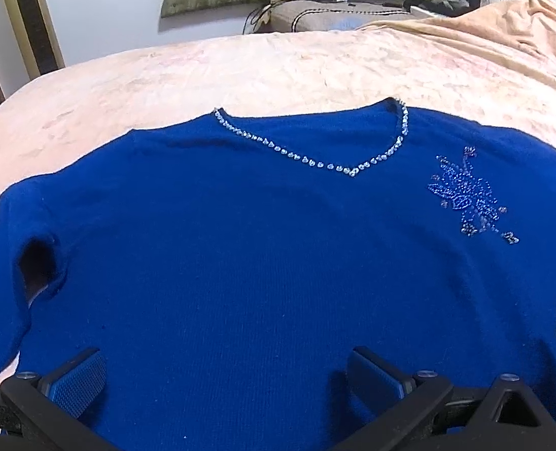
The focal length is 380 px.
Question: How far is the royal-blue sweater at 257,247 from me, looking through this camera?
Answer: Somewhere near 208 millimetres.

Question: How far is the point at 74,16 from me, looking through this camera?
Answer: It's roughly 1139 millimetres from the lens.

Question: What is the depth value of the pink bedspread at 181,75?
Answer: Roughly 499 millimetres from the viewpoint.

